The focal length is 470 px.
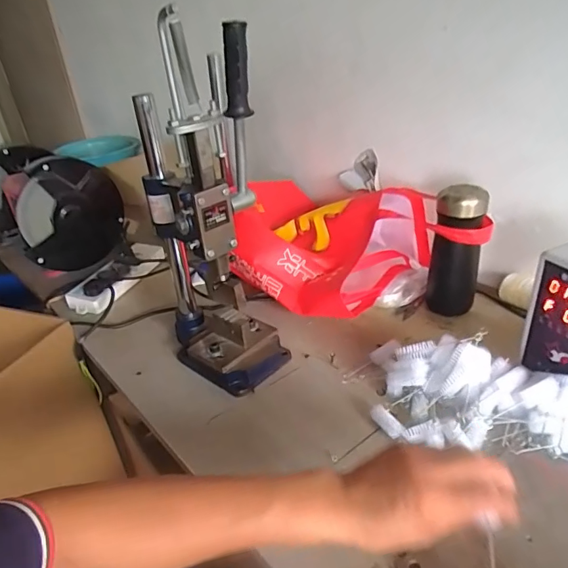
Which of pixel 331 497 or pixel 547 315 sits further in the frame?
pixel 547 315

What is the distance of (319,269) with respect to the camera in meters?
0.841

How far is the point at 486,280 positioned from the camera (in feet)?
2.849

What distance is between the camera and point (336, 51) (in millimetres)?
1092

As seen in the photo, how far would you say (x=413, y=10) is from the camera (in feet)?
3.224

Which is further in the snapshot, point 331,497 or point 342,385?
point 342,385

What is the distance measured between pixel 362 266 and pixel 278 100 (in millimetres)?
546

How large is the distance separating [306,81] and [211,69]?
0.268 metres

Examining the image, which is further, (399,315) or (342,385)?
(399,315)

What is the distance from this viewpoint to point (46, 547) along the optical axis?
335mm

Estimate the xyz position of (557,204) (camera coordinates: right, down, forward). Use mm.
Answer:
(415, -119, 736)

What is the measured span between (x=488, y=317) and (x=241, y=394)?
43.7 cm

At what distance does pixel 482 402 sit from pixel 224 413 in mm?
326

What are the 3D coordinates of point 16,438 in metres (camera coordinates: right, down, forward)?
(-0.424, 0.244, 0.719)

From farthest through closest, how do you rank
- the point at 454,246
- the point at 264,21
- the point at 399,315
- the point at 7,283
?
the point at 7,283
the point at 264,21
the point at 399,315
the point at 454,246

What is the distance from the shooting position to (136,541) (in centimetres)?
37.1

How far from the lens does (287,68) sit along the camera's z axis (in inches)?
44.24

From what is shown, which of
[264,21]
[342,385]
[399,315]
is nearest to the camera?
[342,385]

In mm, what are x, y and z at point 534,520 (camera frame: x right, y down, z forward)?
(241, 228, 454)

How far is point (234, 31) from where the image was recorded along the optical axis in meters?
0.540

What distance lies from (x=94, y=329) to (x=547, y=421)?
2.304ft

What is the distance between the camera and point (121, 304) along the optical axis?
0.954 metres

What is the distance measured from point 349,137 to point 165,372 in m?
0.841
